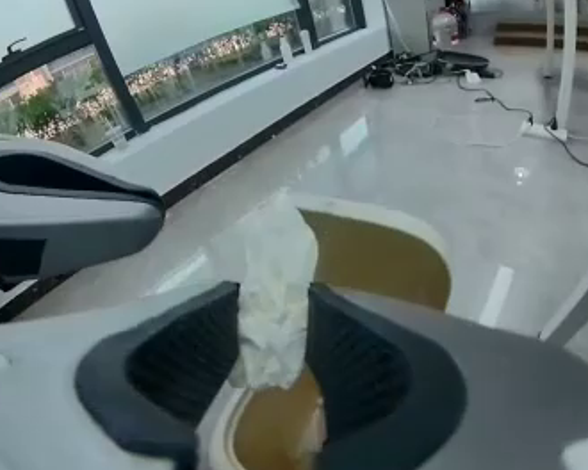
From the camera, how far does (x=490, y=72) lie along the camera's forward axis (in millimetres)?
1607

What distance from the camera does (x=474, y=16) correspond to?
240.8cm

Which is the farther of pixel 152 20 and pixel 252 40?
pixel 252 40

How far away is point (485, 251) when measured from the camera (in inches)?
32.08

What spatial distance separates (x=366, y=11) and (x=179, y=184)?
2.67 metres

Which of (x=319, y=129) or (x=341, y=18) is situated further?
(x=341, y=18)

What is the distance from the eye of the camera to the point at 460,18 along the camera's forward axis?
2296 mm

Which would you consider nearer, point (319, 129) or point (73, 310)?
point (73, 310)

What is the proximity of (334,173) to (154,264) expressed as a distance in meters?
0.96

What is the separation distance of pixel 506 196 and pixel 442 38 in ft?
6.67

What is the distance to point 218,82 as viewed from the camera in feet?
5.44

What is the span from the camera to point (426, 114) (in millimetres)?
1474

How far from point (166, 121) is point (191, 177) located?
0.39m

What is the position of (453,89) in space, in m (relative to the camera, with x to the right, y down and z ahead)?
(1.193, -0.974, 1.605)

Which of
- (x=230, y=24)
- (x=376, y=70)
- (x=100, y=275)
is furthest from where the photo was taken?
(x=376, y=70)

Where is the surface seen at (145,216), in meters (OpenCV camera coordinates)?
(-0.082, -0.007, 0.138)

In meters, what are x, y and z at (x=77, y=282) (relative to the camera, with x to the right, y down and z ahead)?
(-1.075, 0.307, 1.173)

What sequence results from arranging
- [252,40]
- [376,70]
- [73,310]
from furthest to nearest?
[376,70] → [252,40] → [73,310]

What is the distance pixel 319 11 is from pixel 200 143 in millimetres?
1881

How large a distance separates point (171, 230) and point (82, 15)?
4.164 ft

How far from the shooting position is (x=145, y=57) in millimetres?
1234

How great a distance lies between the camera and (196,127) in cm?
137.8

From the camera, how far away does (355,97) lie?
193.5 centimetres
